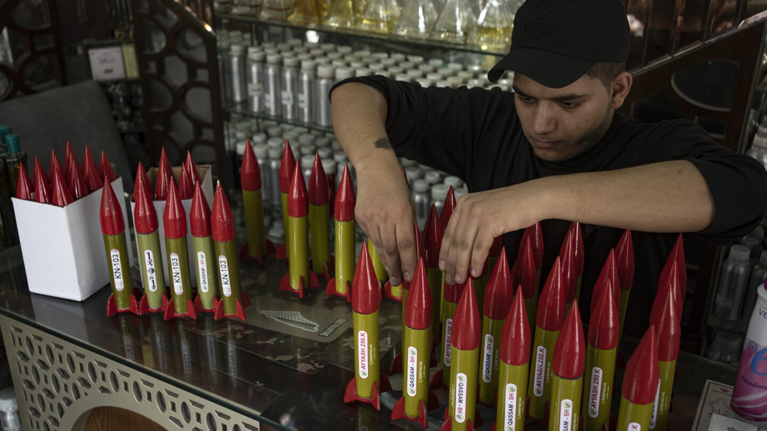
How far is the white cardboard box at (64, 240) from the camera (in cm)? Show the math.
Opposite edges: (121, 178), (31, 291)
True span ≈ 29.0 cm
Apparent span = √((121 − 31)² + (291 − 178)²) = 144 px
Focal length ≈ 660 px
Depth = focal length × true span ÷ apparent span = 660 × 29.0 ÷ 144 = 132.9 cm
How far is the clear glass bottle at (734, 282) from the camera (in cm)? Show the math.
Opposite edges: (741, 244), (724, 320)
True span ≈ 23.1 cm
Apparent span = √((741 − 724)² + (320 − 244)²) = 78 px
Depth = focal length × true span ÷ apparent span = 660 × 23.1 ÷ 78 = 195.5 cm
